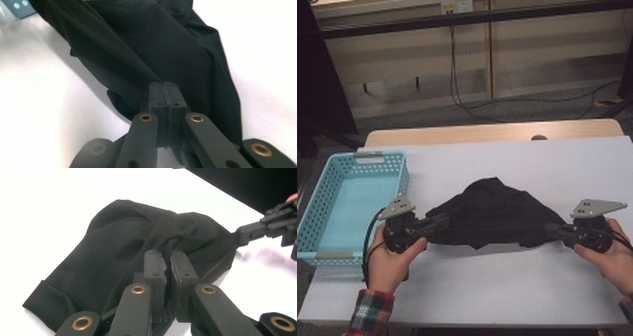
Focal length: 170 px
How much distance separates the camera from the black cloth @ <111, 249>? About 19.9 centimeters
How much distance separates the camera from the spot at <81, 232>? About 24.0 centimeters
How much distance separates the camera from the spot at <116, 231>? About 21.5 centimeters
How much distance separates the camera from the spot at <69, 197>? About 29.0 centimeters
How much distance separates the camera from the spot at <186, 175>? About 54.7 centimeters
